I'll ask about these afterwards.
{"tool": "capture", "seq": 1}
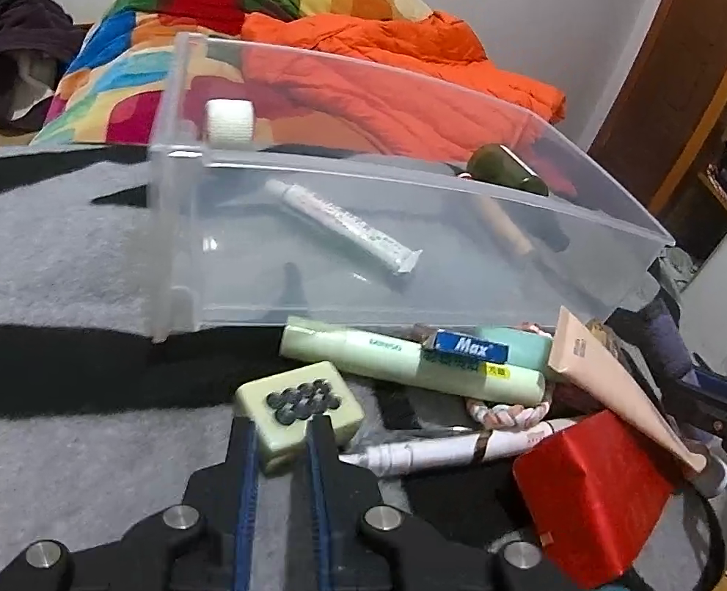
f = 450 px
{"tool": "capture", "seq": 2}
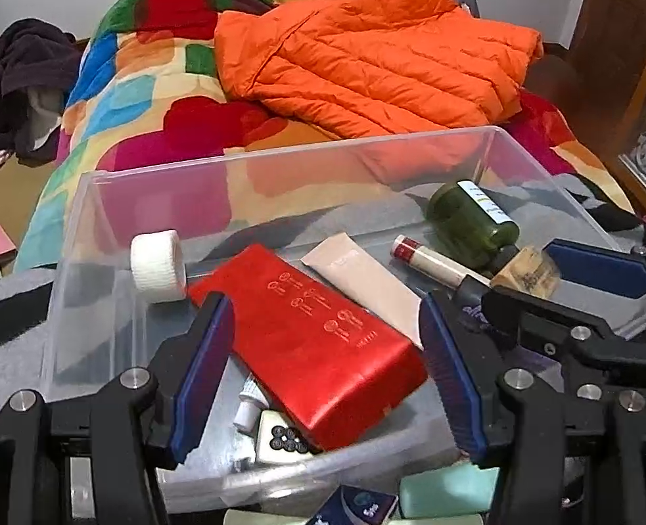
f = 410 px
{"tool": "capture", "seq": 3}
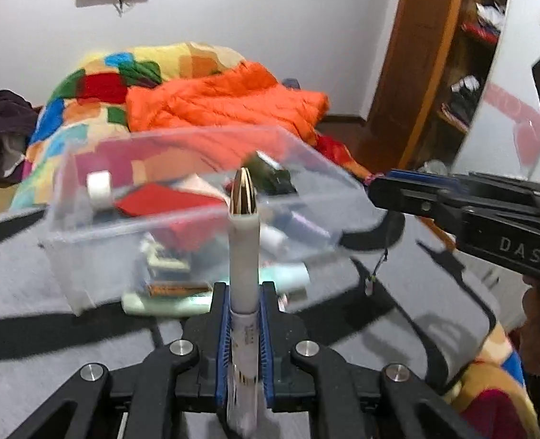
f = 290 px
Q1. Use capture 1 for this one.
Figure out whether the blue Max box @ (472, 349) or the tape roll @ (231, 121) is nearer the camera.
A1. Going with the blue Max box.

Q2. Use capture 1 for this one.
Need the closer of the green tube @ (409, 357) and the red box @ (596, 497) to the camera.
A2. The red box is in front.

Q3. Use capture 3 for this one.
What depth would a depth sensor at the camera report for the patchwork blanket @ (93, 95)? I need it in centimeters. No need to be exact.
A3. It's about 67 centimetres away.

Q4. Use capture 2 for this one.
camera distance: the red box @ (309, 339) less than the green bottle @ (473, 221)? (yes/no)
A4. Yes.

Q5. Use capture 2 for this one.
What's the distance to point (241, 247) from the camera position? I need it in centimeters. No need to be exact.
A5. About 25 centimetres from the camera.

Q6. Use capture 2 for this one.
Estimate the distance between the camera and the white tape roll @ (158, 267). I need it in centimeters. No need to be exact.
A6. Looks like 20 centimetres.

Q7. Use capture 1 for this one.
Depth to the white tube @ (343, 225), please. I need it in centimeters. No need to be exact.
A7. Roughly 15 centimetres from the viewpoint.

